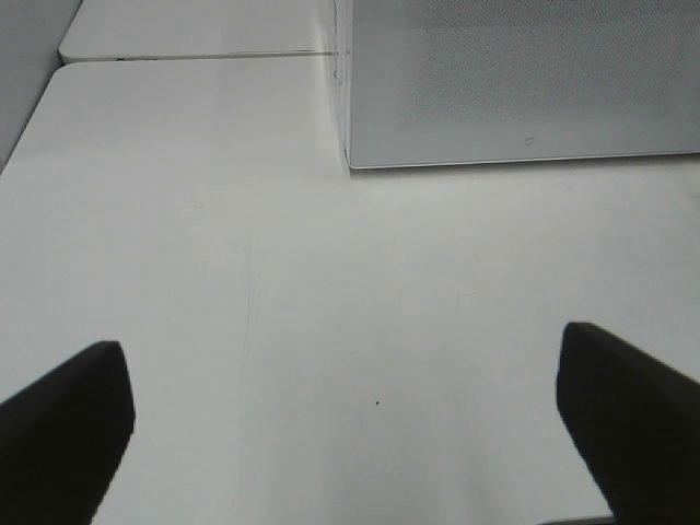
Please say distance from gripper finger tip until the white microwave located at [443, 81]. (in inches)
15.5 inches
